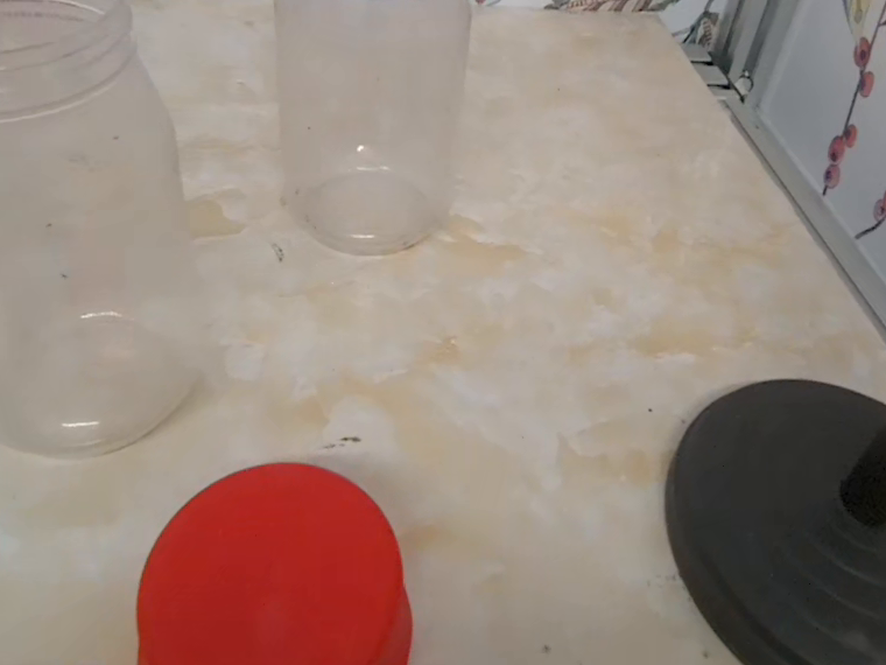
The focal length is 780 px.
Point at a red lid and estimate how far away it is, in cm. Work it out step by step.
Pixel: (272, 608)
Edges: (138, 627), (410, 627)
Size in pixels = 410 - 138 = 272 px
Physical size ≈ 6.5 cm
Depth = focal length * physical size / size in pixels = 780 * 6.5 / 272 = 18.6 cm
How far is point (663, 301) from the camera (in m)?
0.335
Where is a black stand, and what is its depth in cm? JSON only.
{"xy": [842, 547], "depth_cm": 24.1}
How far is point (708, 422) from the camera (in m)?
0.275
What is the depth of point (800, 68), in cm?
51.8
